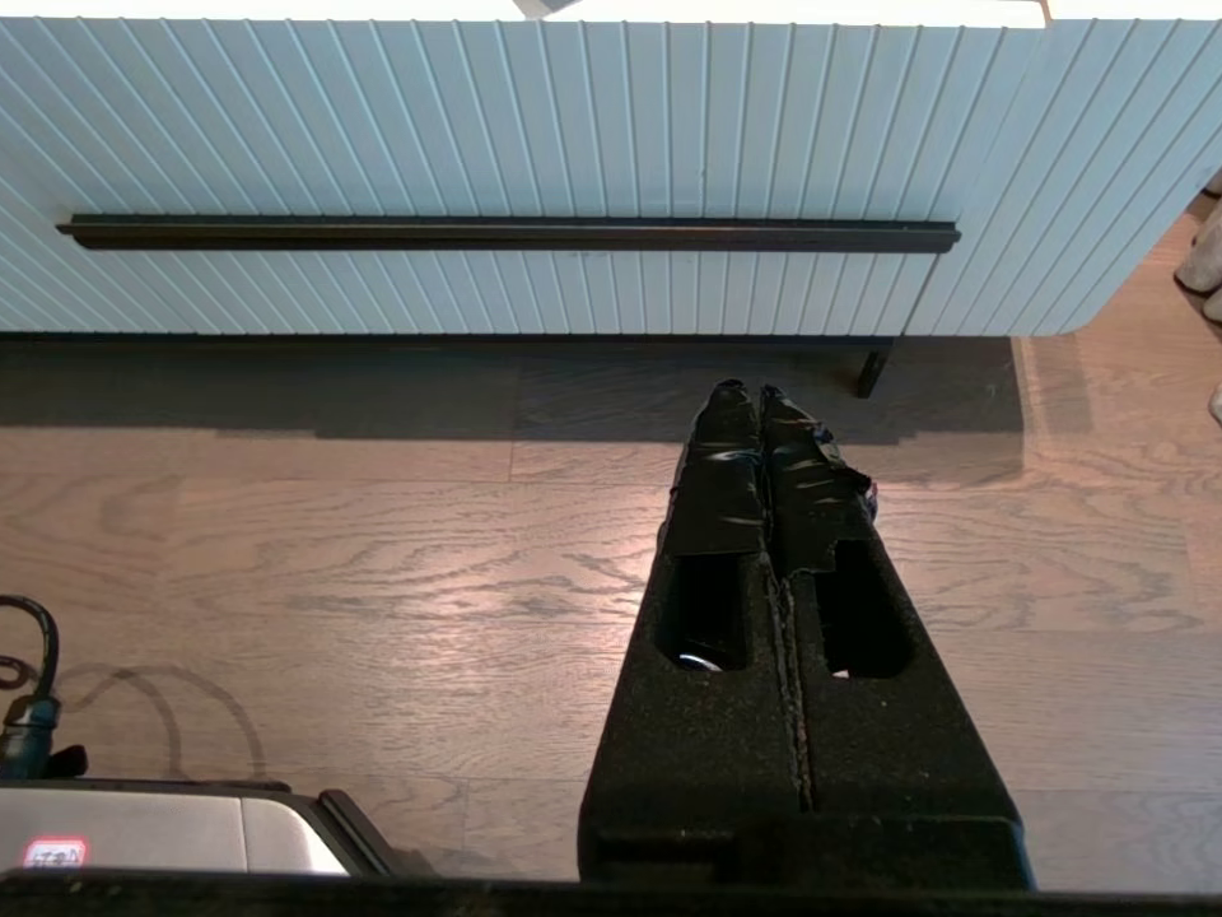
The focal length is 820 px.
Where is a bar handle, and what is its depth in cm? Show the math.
Location: (504, 233)
Endpoints: (60, 232), (959, 237)
Size in the image = sqrt((959 - 60)^2 + (237 - 232)^2) = 899 px
True size ≈ 59.7 cm
Distance = focal length * true size / size in the image = 820 * 59.7 / 899 = 54.5 cm
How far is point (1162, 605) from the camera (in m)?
0.711
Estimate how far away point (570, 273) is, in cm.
60.3
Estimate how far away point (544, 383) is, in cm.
80.7
